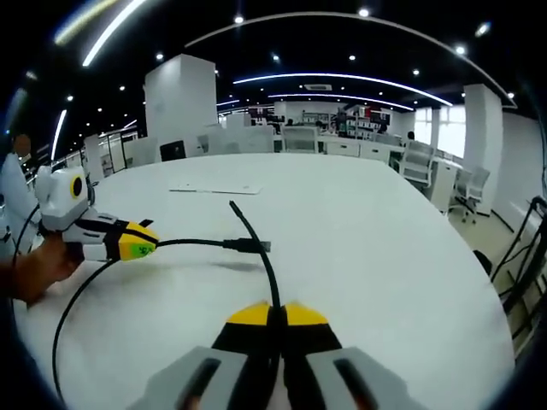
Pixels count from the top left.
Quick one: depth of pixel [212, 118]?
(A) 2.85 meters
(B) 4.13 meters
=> A
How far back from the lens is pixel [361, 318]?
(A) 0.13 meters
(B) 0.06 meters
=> A
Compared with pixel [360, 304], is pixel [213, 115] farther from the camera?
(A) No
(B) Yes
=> B
